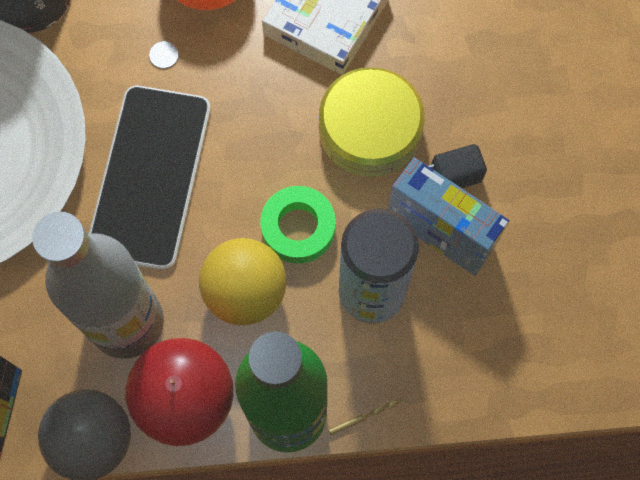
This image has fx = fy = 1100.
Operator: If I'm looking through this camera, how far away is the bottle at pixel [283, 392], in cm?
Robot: 65.3 cm
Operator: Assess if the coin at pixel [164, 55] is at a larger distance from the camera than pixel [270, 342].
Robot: yes
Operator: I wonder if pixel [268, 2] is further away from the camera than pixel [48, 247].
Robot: yes
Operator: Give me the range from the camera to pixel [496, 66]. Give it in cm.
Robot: 92.9 cm
